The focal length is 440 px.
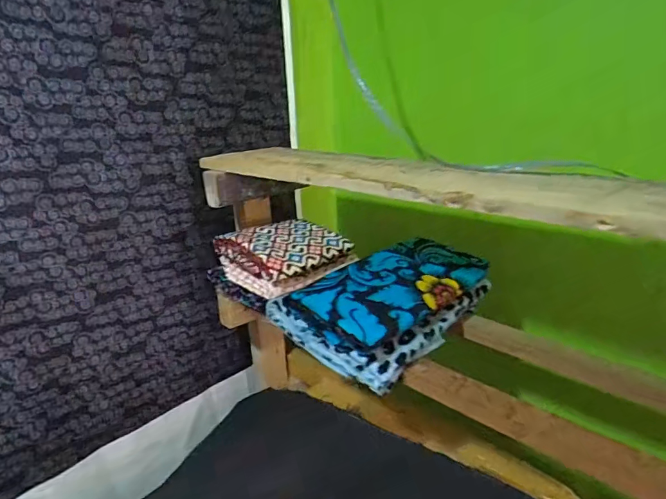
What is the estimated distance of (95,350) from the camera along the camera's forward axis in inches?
27.87

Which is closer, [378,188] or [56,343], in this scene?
[378,188]

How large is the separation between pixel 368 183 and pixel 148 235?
421 mm

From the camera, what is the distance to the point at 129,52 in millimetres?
659

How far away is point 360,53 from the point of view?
89.8cm

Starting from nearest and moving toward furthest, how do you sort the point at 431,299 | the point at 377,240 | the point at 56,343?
1. the point at 431,299
2. the point at 56,343
3. the point at 377,240

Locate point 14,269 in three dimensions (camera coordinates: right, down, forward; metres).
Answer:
(-0.434, 0.028, 0.605)

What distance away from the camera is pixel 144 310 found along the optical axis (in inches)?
29.84

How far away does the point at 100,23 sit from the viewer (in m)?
0.625

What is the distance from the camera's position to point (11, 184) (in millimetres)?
586

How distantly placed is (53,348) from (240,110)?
491mm

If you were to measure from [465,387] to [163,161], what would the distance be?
57.3 centimetres

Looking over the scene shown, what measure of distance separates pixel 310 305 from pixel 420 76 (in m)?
0.505

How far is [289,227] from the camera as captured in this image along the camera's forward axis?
75.3 cm

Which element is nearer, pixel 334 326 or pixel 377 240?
pixel 334 326

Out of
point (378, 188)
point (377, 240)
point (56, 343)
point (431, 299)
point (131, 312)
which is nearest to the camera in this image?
point (378, 188)

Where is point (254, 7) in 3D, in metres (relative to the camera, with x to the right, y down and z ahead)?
(-0.138, -0.429, 0.788)

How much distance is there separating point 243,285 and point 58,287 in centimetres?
26.7

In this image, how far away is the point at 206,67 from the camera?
0.742 m

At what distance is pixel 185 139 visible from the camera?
29.51 inches

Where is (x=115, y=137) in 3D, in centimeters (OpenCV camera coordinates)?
(-32.8, -16.9, 67.1)

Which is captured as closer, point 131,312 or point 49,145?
point 49,145

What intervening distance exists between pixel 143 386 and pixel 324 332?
0.425 metres
